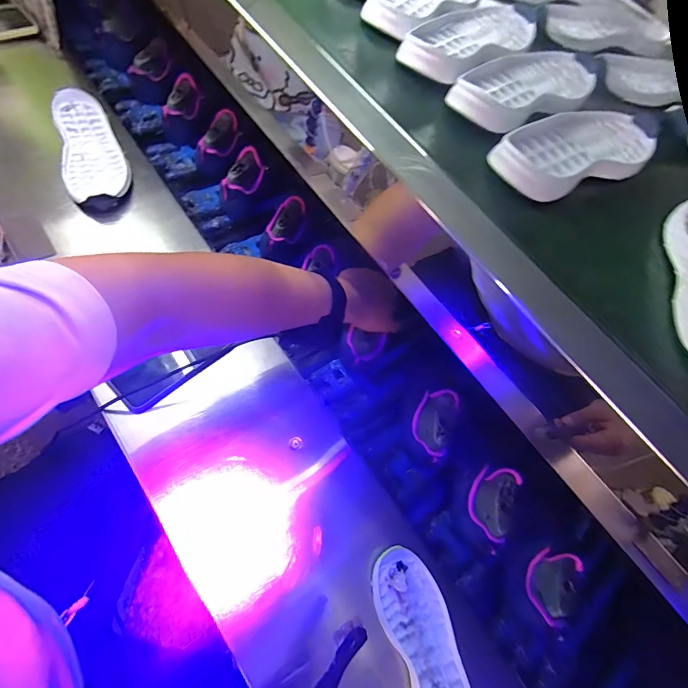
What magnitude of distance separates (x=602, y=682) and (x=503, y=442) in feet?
1.053

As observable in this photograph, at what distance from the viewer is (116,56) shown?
83.2 centimetres

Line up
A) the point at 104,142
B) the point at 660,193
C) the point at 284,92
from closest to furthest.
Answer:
the point at 660,193 < the point at 104,142 < the point at 284,92

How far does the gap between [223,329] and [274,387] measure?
1.242ft

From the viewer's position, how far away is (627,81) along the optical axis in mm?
486

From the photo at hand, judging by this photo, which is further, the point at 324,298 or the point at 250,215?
the point at 250,215

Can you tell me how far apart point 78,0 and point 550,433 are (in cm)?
129.1

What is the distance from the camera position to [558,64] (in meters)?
0.446

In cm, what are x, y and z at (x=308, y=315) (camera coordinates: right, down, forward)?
(-3.9, -3.1, 41.5)

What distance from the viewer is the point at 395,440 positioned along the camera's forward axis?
60.2 centimetres

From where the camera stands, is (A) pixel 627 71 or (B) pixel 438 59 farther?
(A) pixel 627 71

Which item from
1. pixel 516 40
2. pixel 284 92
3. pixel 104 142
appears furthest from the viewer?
pixel 284 92

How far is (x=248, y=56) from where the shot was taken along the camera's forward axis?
94.4cm

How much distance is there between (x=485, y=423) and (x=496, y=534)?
0.183 metres

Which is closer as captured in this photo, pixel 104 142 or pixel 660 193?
pixel 660 193

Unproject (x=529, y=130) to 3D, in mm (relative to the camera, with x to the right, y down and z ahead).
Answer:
(168, -193, 347)

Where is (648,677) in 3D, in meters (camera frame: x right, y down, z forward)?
(0.388, 0.425, 0.489)

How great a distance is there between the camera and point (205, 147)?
27.73 inches

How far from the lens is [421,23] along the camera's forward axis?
0.393 meters

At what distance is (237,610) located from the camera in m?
0.533

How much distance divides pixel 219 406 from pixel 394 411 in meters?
0.325

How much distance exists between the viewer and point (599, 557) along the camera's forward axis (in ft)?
1.939

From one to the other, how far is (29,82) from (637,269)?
55.92 inches
